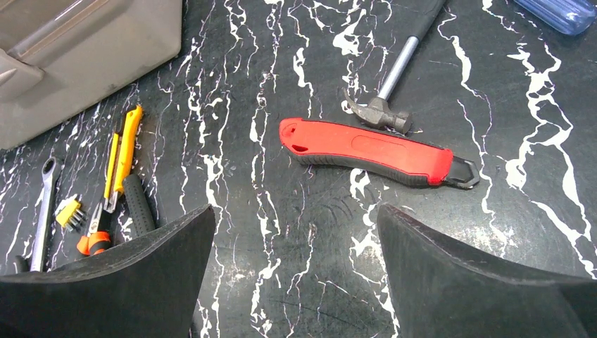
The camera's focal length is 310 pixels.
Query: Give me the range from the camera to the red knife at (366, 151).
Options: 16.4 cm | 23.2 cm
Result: 23.2 cm
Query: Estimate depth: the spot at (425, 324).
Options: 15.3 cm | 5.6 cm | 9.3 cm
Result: 9.3 cm
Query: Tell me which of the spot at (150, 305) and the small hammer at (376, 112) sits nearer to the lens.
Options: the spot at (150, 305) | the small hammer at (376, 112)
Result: the spot at (150, 305)
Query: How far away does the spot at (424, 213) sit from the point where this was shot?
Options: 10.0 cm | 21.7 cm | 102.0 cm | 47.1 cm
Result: 21.7 cm
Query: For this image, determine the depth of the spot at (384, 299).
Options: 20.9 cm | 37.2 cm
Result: 20.9 cm
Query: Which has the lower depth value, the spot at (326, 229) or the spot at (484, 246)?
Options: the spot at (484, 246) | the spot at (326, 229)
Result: the spot at (484, 246)
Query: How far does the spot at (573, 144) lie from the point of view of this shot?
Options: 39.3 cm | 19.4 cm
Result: 19.4 cm
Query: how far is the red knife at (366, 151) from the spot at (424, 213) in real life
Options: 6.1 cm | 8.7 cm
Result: 6.1 cm
